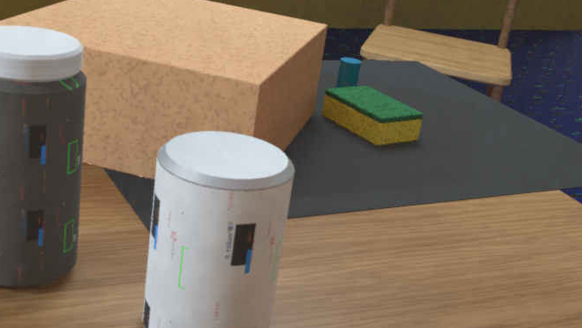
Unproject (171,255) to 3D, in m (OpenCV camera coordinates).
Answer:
(-0.063, 0.048, 0.435)

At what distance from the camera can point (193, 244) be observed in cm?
42.6

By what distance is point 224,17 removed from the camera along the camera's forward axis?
31.53 inches

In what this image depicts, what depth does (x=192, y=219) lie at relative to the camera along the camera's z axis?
1.384ft

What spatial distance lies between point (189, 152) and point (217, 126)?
19.7cm

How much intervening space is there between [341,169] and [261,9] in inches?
22.23

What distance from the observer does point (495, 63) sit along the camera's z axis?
2.456m

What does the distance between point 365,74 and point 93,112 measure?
478 millimetres

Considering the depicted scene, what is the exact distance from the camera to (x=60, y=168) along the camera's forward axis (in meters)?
0.472

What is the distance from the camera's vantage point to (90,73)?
64.6 centimetres

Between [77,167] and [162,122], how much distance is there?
0.534 feet

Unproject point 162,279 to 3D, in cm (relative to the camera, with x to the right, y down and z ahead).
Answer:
(-6.9, 6.2, 44.4)

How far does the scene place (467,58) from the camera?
2.467 m

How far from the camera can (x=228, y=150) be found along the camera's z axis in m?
0.451

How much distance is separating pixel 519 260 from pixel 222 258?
0.290 meters

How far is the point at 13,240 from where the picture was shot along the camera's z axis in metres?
0.475

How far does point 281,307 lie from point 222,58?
0.235 meters

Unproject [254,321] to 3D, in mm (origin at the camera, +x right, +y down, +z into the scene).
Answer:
(-20, 87, 456)
